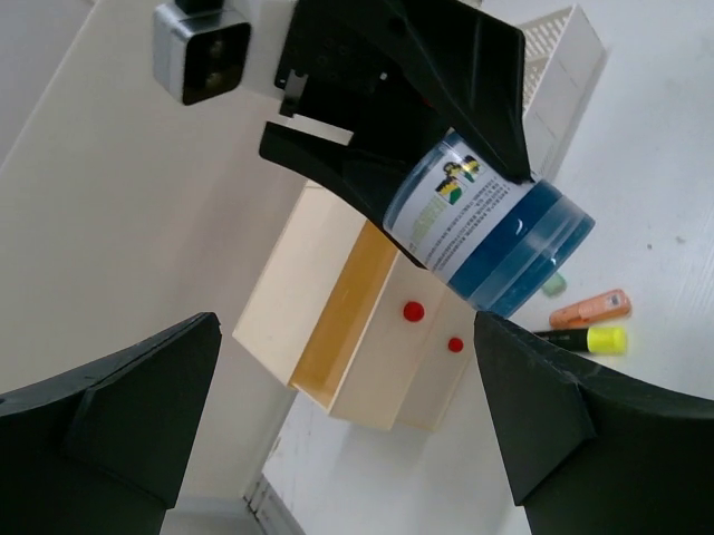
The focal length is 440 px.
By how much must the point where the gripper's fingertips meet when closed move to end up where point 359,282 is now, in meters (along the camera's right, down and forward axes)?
(0.005, -0.007, 0.305)

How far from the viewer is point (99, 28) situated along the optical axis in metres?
0.577

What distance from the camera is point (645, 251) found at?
466 millimetres

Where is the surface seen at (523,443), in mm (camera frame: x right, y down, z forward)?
(39, 40, 103)

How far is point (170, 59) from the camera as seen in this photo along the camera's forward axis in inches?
7.91

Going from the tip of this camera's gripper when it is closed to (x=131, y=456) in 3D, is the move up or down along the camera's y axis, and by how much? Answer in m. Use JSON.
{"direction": "down", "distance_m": 0.023}

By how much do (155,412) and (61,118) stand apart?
2.061 feet

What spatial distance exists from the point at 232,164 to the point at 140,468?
0.671 metres

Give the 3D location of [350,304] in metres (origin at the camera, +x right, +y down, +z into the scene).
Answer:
(-0.010, 0.032, 0.453)

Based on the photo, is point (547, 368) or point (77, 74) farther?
point (77, 74)

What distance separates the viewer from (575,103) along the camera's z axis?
608mm

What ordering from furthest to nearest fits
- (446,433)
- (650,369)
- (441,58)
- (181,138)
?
(181,138)
(446,433)
(650,369)
(441,58)

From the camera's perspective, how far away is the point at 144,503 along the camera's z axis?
3.89 inches

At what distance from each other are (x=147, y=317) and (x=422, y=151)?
0.575m

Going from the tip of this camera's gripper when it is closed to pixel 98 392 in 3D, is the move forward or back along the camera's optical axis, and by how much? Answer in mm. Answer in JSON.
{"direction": "back", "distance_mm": 67}

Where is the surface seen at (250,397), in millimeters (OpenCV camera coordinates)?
(-204, 229, 808)

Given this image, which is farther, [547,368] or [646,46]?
[646,46]

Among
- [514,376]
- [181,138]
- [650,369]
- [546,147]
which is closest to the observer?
[514,376]

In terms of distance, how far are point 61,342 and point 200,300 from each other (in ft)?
0.655

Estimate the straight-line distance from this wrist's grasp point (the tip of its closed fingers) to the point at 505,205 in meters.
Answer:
0.080

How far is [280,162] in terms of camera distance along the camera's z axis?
247 millimetres

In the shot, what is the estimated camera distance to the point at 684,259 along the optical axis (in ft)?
1.426

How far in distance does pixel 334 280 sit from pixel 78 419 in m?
0.369

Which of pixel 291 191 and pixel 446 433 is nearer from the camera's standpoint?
pixel 446 433

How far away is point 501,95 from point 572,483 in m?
0.162

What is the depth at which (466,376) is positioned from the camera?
566 millimetres

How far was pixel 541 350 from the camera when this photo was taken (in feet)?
0.334
